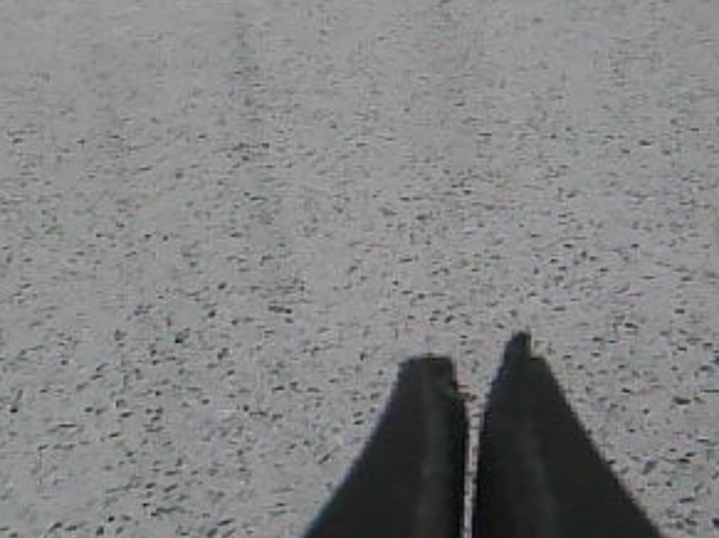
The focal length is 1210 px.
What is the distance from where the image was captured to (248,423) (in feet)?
0.874

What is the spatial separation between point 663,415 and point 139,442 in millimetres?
108

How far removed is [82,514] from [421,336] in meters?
0.080

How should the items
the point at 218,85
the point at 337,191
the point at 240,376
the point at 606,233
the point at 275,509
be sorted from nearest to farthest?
the point at 275,509 → the point at 240,376 → the point at 606,233 → the point at 337,191 → the point at 218,85

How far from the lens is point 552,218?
321 mm

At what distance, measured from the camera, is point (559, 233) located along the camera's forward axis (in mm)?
313

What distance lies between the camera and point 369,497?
89 millimetres

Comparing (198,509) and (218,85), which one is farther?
(218,85)

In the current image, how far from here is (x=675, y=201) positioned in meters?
0.320

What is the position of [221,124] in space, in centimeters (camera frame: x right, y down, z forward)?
(-4.5, -4.7, 40.1)

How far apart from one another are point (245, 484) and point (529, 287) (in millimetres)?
85

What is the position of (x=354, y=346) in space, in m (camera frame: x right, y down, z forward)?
(-0.001, 0.017, 0.284)

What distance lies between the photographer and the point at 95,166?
0.385 m

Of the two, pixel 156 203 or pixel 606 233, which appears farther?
pixel 156 203

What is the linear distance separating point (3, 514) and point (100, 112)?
19.8 cm

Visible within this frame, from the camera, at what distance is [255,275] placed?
1.037 feet

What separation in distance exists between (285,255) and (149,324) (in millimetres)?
40

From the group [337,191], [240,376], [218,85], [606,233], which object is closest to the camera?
[240,376]

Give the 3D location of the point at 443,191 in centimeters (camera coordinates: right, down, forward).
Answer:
(2.3, -2.2, 34.1)

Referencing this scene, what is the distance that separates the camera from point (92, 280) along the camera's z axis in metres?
0.326

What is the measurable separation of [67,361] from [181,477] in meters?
0.055

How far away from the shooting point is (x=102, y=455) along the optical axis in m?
0.265

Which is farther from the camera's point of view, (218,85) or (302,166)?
(218,85)
